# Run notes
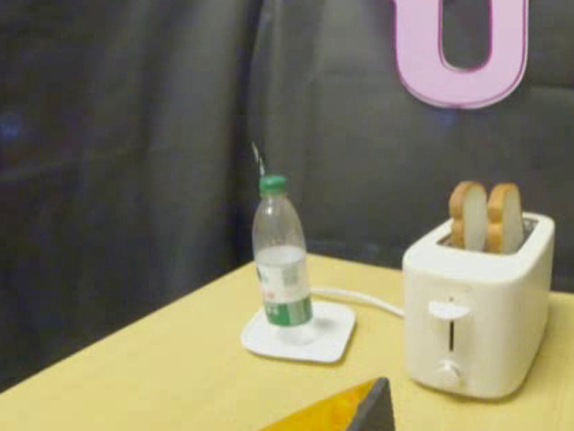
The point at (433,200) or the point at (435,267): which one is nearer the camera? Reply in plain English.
Between the point at (435,267) and the point at (433,200), the nearer to the camera turns out to be the point at (435,267).

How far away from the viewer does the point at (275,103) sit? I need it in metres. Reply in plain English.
The estimated depth of the point at (275,103) from the camera is 0.935 m.

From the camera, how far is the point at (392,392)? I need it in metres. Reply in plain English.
From the lens, the point at (392,392) is about 0.439 m away.

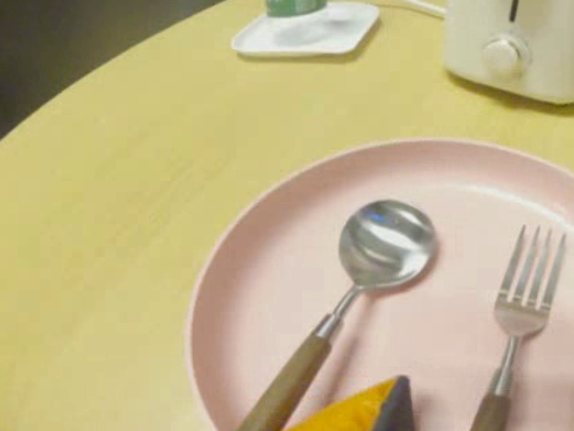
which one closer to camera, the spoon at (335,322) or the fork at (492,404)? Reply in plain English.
The nearer to the camera, of the spoon at (335,322) and the fork at (492,404), is the fork.

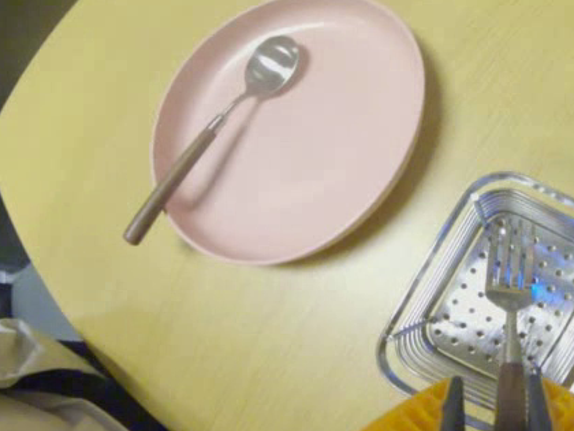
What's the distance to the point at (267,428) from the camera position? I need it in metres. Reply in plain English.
Relative to the camera, the point at (267,428) sits at a depth of 0.299 m.

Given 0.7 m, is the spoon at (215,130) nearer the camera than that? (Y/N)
Y

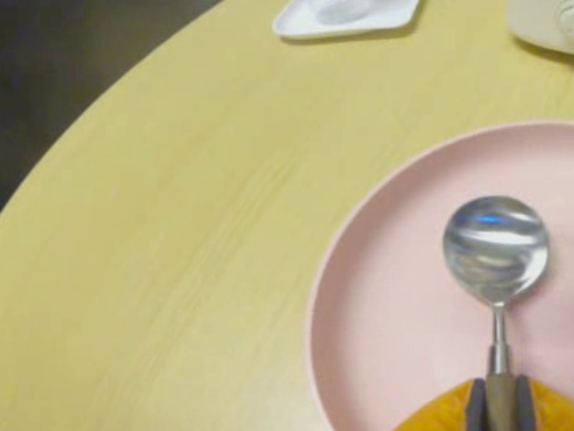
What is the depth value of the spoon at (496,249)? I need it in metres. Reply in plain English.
The camera's distance to the spoon at (496,249) comes out to 0.173 m.

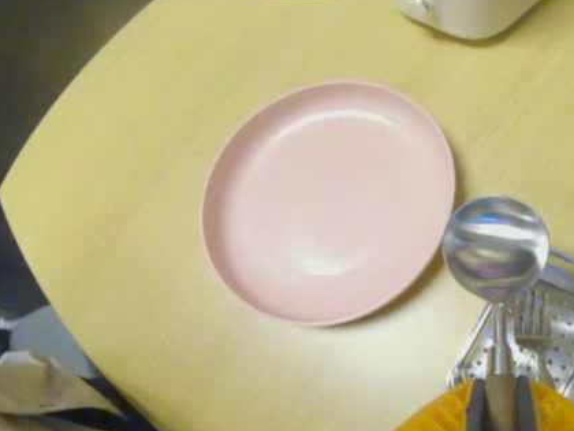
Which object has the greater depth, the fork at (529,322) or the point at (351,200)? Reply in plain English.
Comparing the fork at (529,322) with the point at (351,200), the object at greater depth is the point at (351,200).

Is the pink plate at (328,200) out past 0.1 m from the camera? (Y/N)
Y

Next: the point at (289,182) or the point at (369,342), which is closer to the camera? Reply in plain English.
In this photo, of the point at (289,182) and the point at (369,342), the one closer to the camera is the point at (369,342).

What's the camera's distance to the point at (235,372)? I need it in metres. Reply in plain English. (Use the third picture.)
In camera coordinates, the point at (235,372) has a depth of 0.316 m.

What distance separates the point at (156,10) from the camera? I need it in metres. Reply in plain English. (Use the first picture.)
The point at (156,10) sits 0.877 m from the camera.

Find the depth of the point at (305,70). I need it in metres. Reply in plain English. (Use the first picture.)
The estimated depth of the point at (305,70) from the camera is 0.882 m.

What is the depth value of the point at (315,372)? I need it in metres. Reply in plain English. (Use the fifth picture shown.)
The depth of the point at (315,372) is 0.325 m.

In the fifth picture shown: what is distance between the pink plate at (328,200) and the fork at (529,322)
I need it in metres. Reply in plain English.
The direct distance between the pink plate at (328,200) and the fork at (529,322) works out to 0.185 m.

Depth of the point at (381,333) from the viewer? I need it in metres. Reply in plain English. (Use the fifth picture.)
The camera's distance to the point at (381,333) comes out to 0.310 m.

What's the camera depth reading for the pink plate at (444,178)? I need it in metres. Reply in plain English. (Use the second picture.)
The range from the camera to the pink plate at (444,178) is 0.234 m.

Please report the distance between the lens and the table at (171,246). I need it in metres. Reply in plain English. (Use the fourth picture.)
Seen from the camera, the table at (171,246) lies at a depth of 0.284 m.

